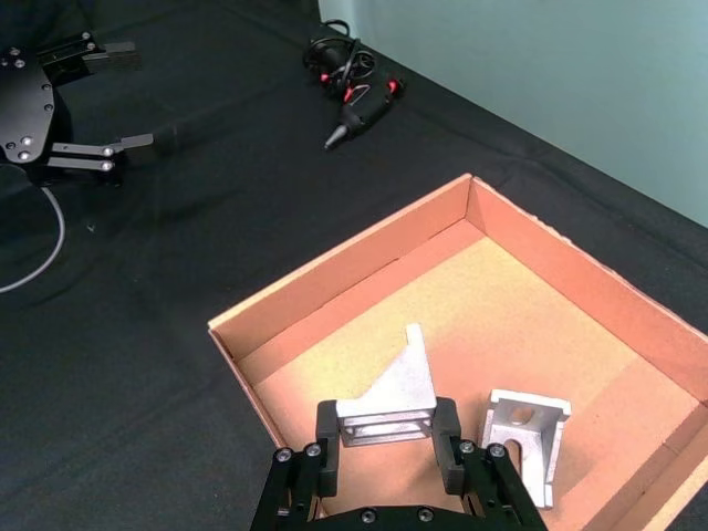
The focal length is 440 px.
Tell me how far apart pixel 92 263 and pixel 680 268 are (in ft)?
1.371

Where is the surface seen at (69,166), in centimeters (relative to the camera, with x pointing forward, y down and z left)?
(24.7, -5.7, 16.3)

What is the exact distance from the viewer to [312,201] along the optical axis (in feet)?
1.164

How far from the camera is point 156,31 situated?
0.584 metres

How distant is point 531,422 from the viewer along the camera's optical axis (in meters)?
0.211

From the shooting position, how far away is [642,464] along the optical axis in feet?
0.713

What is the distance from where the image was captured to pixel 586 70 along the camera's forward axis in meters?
0.593

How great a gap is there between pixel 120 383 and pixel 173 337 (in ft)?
0.130

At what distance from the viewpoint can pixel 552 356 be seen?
0.256 m

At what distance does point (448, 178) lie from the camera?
36.2 cm

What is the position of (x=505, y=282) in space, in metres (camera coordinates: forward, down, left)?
(0.292, 0.011, -0.102)

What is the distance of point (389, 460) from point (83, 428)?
175mm

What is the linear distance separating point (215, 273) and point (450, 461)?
226 millimetres

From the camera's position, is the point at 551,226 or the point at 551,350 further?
the point at 551,226

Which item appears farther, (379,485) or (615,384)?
(615,384)

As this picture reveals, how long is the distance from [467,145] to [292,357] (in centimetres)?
24.5

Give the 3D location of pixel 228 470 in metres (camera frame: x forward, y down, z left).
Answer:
(0.228, 0.108, 0.066)

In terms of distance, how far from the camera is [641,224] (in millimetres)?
315

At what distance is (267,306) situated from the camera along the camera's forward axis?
0.840 ft

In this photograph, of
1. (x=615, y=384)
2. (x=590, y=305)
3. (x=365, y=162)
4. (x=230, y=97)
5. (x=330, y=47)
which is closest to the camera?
(x=615, y=384)

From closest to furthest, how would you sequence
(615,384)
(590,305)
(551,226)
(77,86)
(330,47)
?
(615,384)
(590,305)
(551,226)
(330,47)
(77,86)

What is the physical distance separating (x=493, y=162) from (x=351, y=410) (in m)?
0.283

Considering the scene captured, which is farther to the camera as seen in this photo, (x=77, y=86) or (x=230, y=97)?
(x=77, y=86)
